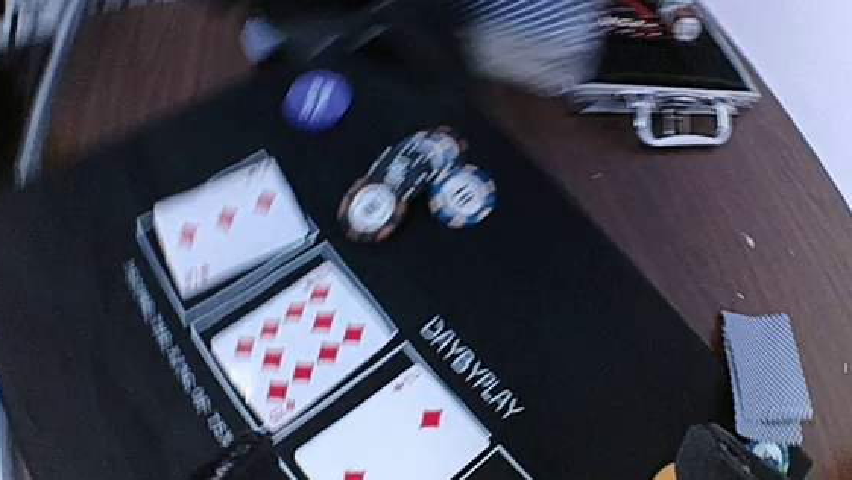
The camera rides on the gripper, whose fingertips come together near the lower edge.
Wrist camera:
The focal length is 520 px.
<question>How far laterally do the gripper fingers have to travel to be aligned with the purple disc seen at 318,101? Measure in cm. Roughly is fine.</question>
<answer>11 to the left</answer>
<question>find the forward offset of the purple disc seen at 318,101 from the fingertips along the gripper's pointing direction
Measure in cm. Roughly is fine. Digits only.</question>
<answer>29</answer>
